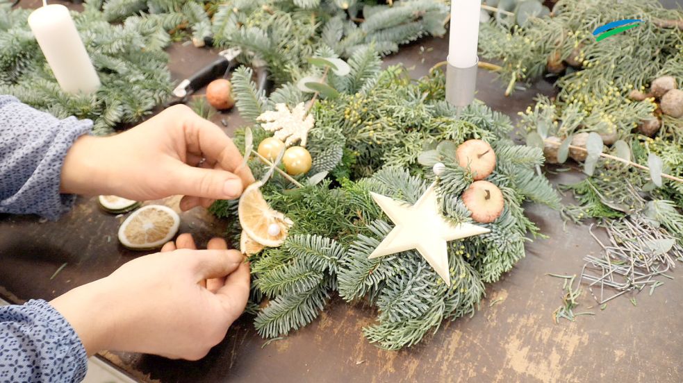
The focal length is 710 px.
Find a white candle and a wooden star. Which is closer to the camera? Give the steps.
White candle: at (63, 48), depth ≈ 87.9 cm
Wooden star: at (422, 231), depth ≈ 68.0 cm
Depths: 68.0 < 87.9
Answer: wooden star
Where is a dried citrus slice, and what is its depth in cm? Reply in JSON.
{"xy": [262, 218], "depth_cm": 73.5}
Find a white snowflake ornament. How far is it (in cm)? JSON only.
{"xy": [287, 123], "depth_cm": 77.1}
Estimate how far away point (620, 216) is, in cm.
75.3
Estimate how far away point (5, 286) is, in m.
0.77
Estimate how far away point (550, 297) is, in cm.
71.1
